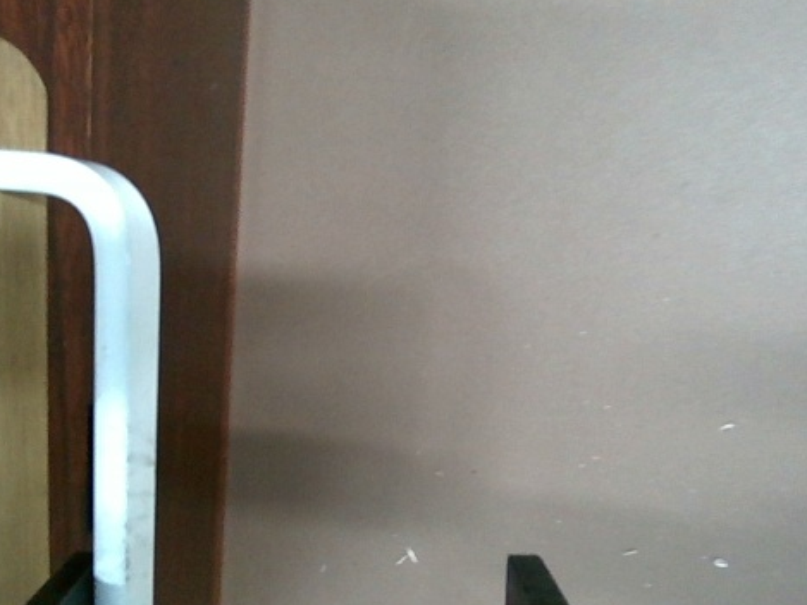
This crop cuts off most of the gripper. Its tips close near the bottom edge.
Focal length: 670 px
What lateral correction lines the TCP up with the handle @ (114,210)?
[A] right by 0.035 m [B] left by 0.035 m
B
